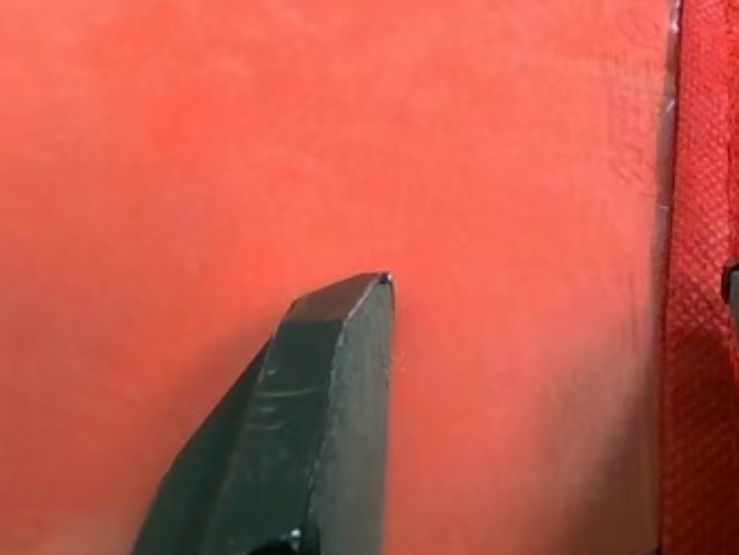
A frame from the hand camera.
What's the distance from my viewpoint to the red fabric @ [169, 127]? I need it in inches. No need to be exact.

It's about 5 inches away.

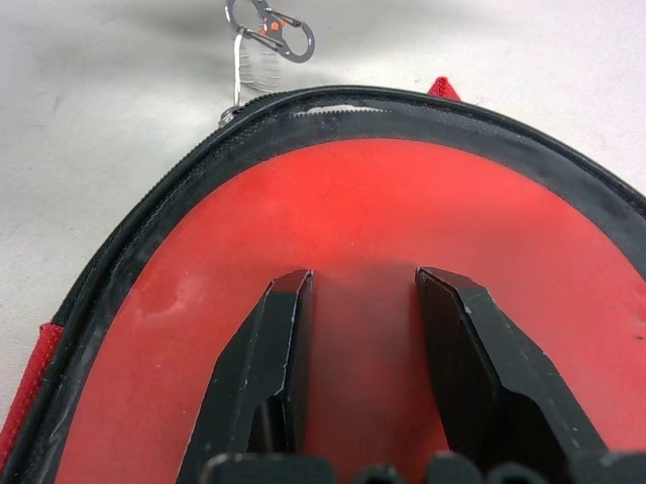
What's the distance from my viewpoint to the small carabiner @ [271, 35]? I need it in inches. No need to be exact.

It's about 6 inches away.

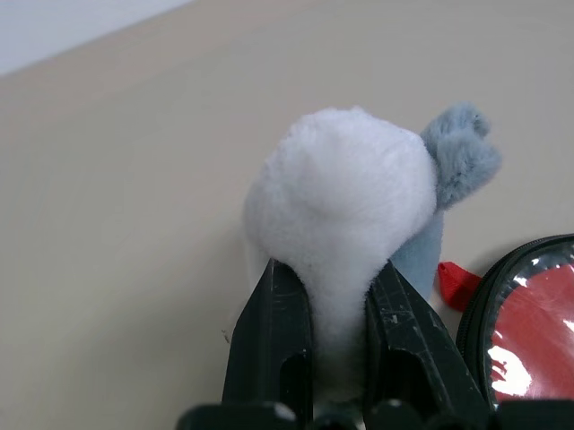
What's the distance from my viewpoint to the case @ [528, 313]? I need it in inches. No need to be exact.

It's about 6 inches away.

